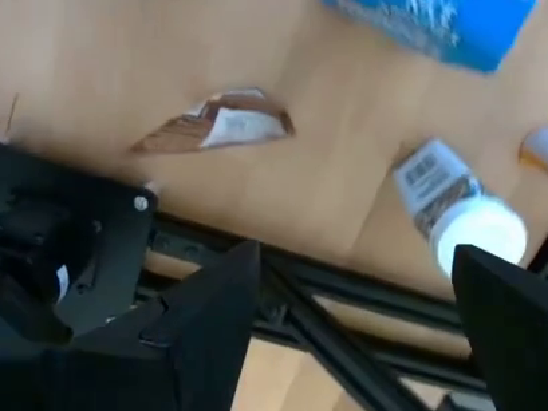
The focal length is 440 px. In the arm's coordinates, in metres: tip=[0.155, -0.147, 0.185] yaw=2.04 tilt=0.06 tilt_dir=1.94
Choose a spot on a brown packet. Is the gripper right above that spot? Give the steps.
Brown packet: pixel (237, 119)
Spot straight below the gripper: (314, 113)
Offset right in the image ≈ -0.044 m
Offset up in the image ≈ 0.009 m
Image right, in the arm's axes = (cos(yaw), sin(yaw)) = (cos(2.04), sin(2.04)) = (-0.452, 0.892)
Image up, in the arm's axes = (-sin(yaw), cos(yaw)) = (-0.892, -0.452)
Move = offset right × image right + offset up × image up = -0.044 × (-0.452, 0.892) + 0.009 × (-0.892, -0.452) = (0.012, -0.043) m
New position = tip + move = (0.155, -0.147) + (0.012, -0.043) = (0.167, -0.190) m
Length of the move = √(0.012² + (-0.043)²) = 0.045 m
Lined up (within 0.02 m)? 0.045 ≥ 0.02, so no
